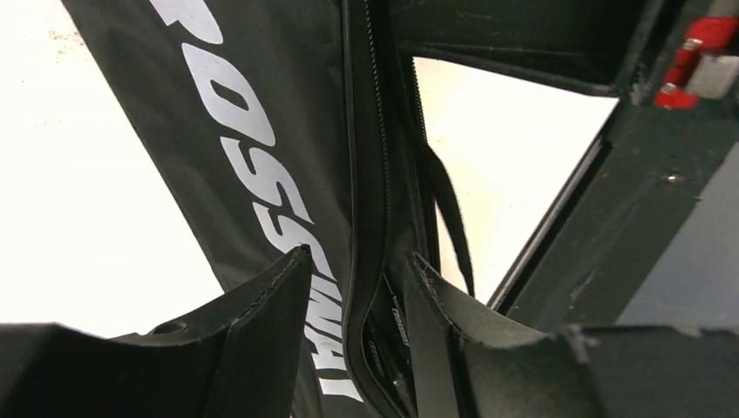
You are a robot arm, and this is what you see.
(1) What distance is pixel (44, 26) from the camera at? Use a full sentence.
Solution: Along the camera's viewing axis, pixel (44, 26) is 0.198 m out.
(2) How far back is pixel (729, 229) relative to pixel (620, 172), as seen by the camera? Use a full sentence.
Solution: From the camera, pixel (729, 229) is more distant than pixel (620, 172) by 0.063 m.
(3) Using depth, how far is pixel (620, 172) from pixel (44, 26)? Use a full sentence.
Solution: Taking depth into account, pixel (620, 172) and pixel (44, 26) are 0.430 m apart.
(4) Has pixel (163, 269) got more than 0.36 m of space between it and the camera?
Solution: nope
